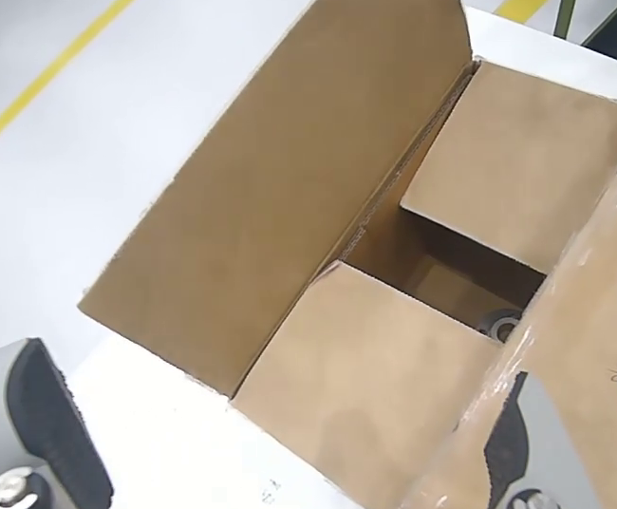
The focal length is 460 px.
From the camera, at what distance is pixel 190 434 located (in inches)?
17.44

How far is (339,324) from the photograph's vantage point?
0.937ft

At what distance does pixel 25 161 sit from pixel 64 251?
51.5 centimetres

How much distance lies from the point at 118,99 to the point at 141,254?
1762mm

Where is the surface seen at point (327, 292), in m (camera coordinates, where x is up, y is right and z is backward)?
(-0.024, 0.012, -0.300)

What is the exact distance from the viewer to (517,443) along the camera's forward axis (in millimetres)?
95

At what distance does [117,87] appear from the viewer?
179.7 cm

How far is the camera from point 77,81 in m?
1.892

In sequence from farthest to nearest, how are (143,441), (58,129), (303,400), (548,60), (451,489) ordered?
(58,129)
(548,60)
(143,441)
(303,400)
(451,489)

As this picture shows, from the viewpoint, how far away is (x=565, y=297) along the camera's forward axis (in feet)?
0.847

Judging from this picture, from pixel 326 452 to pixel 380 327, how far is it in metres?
0.082

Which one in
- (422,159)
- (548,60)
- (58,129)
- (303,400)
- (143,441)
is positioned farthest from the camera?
(58,129)

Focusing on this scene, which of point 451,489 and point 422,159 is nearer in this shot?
point 451,489

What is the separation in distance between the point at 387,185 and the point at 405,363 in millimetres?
132

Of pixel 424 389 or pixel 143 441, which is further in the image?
pixel 143 441

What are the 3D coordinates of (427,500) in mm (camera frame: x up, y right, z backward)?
(-125, 62, -216)

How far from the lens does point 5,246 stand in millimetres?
1544

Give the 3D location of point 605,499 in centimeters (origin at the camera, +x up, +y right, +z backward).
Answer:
(-11.7, 14.6, -20.3)

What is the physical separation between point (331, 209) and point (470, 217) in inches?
3.88

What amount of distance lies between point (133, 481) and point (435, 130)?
431 millimetres

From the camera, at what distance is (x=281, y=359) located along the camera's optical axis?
0.936 ft

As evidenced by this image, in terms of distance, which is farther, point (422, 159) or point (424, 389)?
point (422, 159)

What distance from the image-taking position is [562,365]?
0.240m
